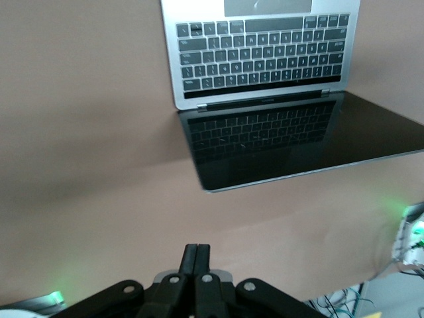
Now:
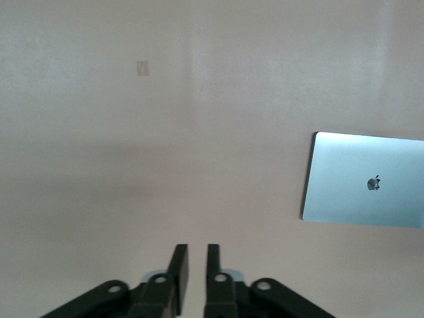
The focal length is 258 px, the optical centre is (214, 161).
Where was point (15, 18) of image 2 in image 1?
out of view
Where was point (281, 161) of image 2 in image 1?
[111, 13]
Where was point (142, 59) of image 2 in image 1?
out of view
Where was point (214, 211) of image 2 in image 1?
[32, 123]
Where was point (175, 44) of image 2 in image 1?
out of view
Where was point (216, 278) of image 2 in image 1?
on the gripper
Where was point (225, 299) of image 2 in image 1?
on the gripper
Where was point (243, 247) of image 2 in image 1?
[103, 169]
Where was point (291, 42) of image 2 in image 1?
out of view
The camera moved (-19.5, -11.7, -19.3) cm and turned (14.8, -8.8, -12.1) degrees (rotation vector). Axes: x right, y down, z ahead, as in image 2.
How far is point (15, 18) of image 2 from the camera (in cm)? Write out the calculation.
Same point in image 1: out of view, so can't triangulate
Depth ≈ 50.4 cm
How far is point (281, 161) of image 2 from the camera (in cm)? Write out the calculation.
Same point in image 1: (111, 13)
Lens distortion: small
Corrected for the turn = (111, 13) rotated by (-14.8, 8.8, 12.1) degrees = (184, 84)
Shift in x = 184 - 281 = -97 px
Pixels from centre = 184 - 214 = -30 px
Depth = (focal length × move right - pixels from centre × move ahead) / shift = (258 × (-19.5) - (-30) × (-19.3)) / (-97) = (-5031 - 579) / (-97) = -5610 / (-97) = 57.8 cm
